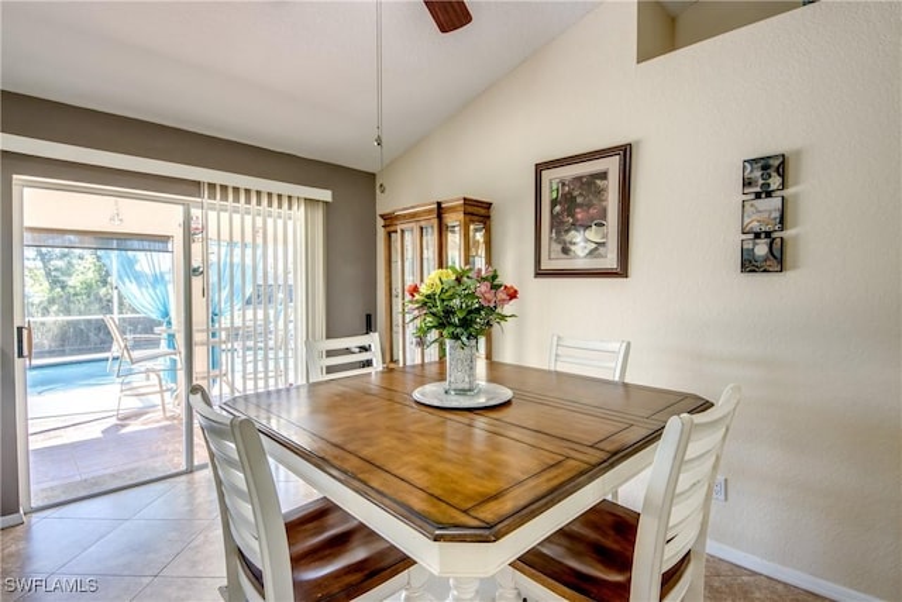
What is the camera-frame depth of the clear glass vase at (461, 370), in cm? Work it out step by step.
Opposite edges: (460, 341), (460, 395)
Real size parallel to the image plane ~ 21.2 cm
Apparent size = 395 - 341 = 54 px
Focal length ~ 430 px
Depth = focal length * real size / apparent size = 430 * 21.2 / 54 = 168.8 cm
